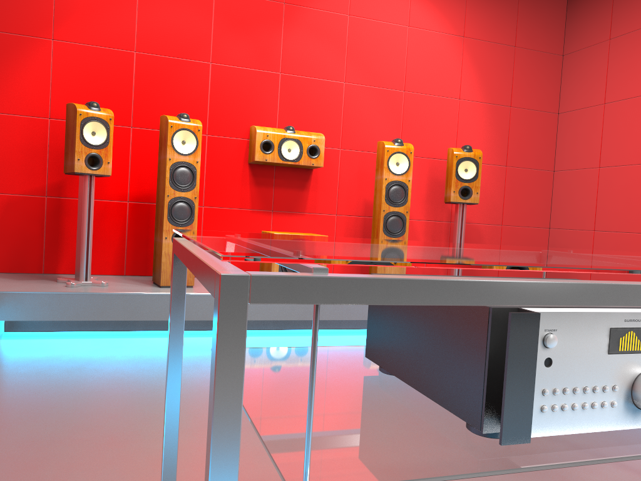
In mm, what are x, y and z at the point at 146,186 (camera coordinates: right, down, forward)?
(-1184, -364, 3771)

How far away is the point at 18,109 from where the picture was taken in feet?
11.5

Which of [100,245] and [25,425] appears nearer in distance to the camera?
[25,425]

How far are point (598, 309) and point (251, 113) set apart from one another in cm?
355

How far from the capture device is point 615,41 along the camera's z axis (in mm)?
4285

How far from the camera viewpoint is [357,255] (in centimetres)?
56

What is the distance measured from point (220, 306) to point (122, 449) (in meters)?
1.42

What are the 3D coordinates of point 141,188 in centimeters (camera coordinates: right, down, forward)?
(-121, -35, 376)

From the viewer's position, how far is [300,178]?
13.5ft

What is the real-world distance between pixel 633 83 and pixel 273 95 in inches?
105

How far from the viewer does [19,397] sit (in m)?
2.04

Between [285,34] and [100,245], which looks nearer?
[100,245]

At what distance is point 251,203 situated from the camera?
13.2 feet

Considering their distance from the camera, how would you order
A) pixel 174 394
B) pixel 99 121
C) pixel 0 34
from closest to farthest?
pixel 174 394, pixel 99 121, pixel 0 34

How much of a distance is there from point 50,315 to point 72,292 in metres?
0.16

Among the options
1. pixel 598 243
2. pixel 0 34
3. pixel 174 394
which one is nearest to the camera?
pixel 174 394

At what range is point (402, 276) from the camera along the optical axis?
0.52 m

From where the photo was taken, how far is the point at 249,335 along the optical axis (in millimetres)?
3305

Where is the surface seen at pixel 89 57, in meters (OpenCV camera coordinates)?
(-1.50, -1.19, 3.61)

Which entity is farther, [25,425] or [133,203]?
[133,203]

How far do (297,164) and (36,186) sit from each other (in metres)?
1.70

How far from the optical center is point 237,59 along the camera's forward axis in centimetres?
392

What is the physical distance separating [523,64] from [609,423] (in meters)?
4.59
